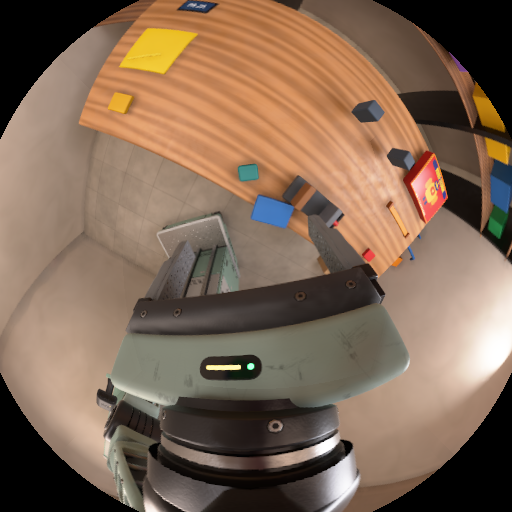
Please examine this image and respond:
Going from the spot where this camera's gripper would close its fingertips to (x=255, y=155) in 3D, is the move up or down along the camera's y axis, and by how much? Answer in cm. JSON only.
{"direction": "up", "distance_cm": 28.9}

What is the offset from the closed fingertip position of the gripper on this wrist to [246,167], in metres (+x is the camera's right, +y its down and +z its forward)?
(-0.020, -0.239, 0.294)

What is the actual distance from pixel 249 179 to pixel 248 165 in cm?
4.3

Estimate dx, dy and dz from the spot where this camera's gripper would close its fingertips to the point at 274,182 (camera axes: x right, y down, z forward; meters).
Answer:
(0.067, -0.219, 0.356)

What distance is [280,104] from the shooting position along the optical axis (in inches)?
13.99

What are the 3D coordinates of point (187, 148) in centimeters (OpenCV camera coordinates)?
(-21.3, -33.4, 42.3)

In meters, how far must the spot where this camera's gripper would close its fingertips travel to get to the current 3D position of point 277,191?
0.429

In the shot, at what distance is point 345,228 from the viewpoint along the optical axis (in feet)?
2.011

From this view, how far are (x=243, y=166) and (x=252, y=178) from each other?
45mm

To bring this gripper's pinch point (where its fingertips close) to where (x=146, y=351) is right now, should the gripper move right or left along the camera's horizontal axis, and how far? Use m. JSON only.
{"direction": "left", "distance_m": 0.034}

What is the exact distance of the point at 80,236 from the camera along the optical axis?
1225 millimetres

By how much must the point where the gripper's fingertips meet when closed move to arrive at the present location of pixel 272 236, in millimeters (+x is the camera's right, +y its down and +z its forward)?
(152, -153, 1321)

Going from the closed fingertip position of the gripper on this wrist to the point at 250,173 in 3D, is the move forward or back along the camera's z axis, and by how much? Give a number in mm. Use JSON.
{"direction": "forward", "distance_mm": 305}

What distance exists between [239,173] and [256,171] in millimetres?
50

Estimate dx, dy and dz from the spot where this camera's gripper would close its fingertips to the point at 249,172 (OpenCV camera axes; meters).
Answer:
(-0.011, -0.227, 0.303)

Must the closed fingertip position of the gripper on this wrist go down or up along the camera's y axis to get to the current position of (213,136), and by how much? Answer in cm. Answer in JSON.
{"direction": "up", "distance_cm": 34.1}

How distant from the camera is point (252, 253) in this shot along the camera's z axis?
5.151 feet

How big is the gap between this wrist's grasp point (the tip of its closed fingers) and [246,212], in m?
1.228

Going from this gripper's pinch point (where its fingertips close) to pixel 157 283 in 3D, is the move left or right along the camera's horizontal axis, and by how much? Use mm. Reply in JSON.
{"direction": "left", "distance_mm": 61}

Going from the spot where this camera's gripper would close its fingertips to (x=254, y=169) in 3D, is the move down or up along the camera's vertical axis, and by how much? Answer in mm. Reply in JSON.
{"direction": "up", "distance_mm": 234}
